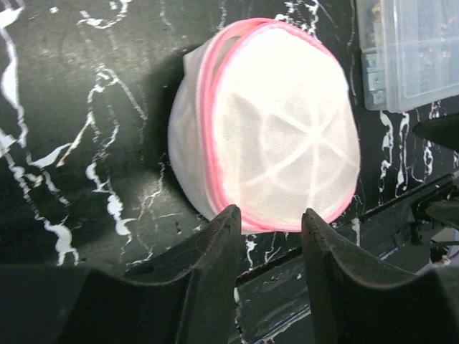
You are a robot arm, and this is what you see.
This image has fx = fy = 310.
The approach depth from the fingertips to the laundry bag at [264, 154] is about 60 mm.
